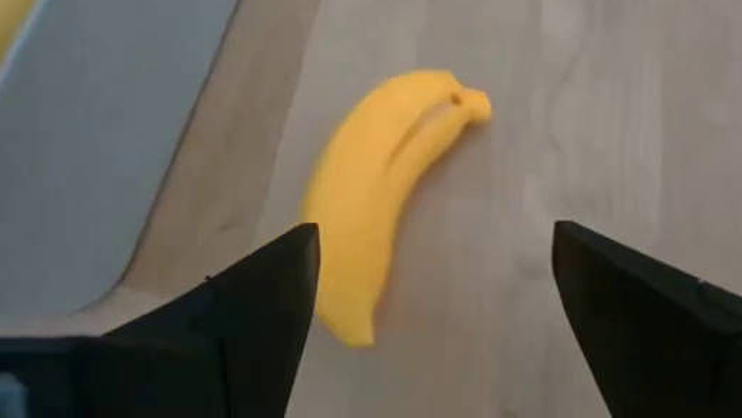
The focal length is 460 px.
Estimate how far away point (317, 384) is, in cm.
15.9
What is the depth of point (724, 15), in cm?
19.7
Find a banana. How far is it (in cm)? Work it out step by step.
Location: (405, 124)
Edges: (317, 307), (439, 70)
Size in the image = sqrt((439 - 317)^2 + (307 - 70)^2) = 267 px
True size: about 9.4 cm
Depth = focal length * true size / size in the image = 460 * 9.4 / 267 = 16.2 cm
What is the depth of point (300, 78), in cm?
20.1
